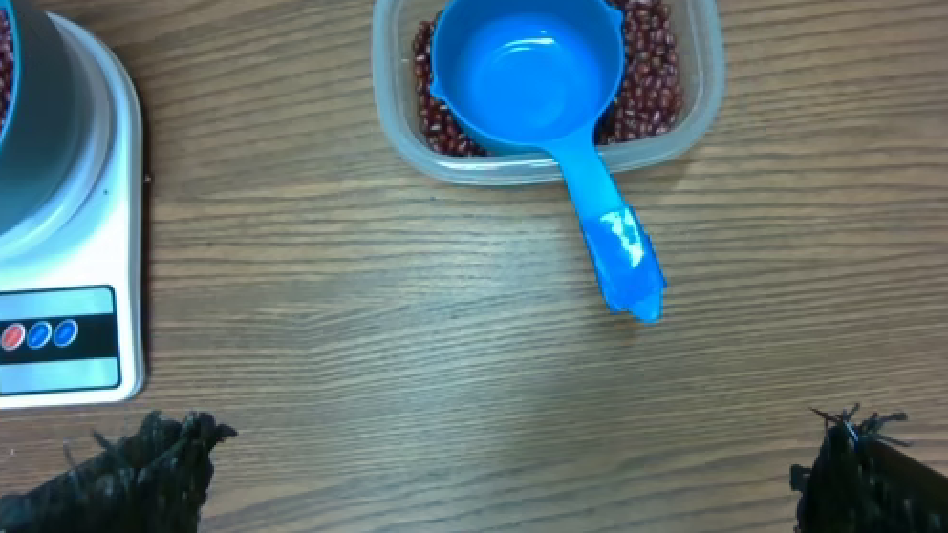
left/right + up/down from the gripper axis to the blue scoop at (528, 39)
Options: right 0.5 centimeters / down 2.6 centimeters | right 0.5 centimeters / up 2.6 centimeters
right 0.5 centimeters / up 2.6 centimeters
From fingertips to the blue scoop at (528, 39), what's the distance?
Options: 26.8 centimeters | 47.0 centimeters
26.8 centimeters
